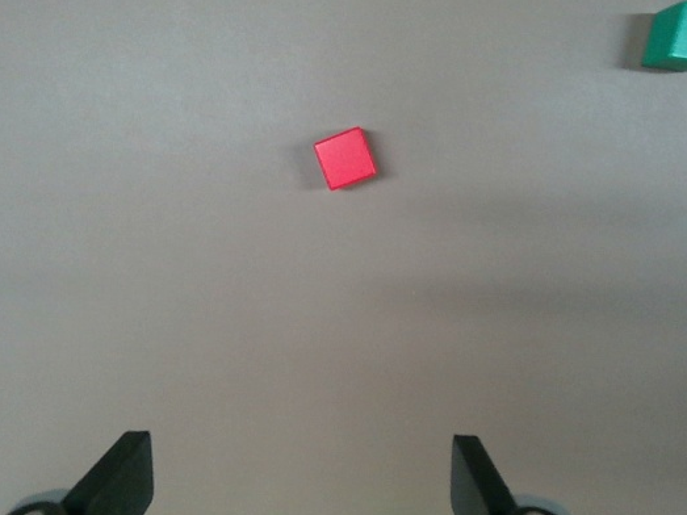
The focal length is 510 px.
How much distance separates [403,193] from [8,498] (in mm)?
652

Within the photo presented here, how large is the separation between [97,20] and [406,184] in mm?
364

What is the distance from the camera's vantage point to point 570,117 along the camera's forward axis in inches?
21.18

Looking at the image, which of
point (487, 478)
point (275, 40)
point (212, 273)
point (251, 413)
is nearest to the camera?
point (487, 478)

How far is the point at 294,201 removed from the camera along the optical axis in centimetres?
56.2

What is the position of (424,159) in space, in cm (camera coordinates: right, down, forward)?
(8.7, -10.4, 55.0)

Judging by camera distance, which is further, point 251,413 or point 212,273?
point 251,413

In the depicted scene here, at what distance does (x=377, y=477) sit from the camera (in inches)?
24.99

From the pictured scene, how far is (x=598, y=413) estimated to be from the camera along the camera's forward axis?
0.61m

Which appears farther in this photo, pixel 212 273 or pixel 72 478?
pixel 72 478

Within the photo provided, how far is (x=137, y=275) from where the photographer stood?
585mm

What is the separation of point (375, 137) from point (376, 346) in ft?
0.78

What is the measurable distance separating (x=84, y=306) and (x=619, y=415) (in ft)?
2.14

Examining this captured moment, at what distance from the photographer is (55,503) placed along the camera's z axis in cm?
10.6

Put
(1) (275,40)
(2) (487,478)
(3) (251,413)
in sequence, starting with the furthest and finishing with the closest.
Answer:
(3) (251,413) → (1) (275,40) → (2) (487,478)

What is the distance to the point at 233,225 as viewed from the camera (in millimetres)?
570

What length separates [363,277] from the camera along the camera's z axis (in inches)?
22.80

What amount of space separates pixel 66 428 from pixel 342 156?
0.49 meters

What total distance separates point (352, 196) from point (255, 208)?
10.8 cm

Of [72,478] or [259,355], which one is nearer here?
[259,355]

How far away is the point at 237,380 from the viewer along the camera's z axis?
0.61 m

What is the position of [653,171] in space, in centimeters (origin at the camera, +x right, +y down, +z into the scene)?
(33.1, -9.2, 54.8)

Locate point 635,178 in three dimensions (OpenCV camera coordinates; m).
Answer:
(0.312, -0.085, 0.550)
